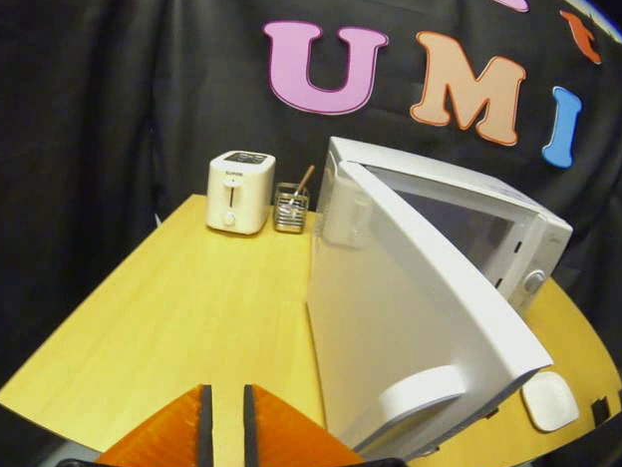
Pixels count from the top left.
For this image, determine the depth of the wooden table at 187,315. Answer in centimetres. Round it. -> 40 cm
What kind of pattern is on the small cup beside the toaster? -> Dark and light horizontal stripes
From the camera's point of view, is the surface at 441,413 or the white microwave at 485,225 farther away? -> the white microwave at 485,225
Compute the depth of the white toaster at 240,190 in camera coordinates. Answer in centimetres. Round it. -> 61 cm
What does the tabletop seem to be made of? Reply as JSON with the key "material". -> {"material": "wood"}
Find out if the surface at 96,127 is farther than 80 cm from the camera
Write 1 for yes and 0 for no. -> 0
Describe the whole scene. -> A white toaster, a small striped cup with a stick in it and a white microwave with its door open stand on a yellowish table. Colourful cut-out letters hang on a black curtain behind them. Two orange gripper fingers show at the bottom of the view.
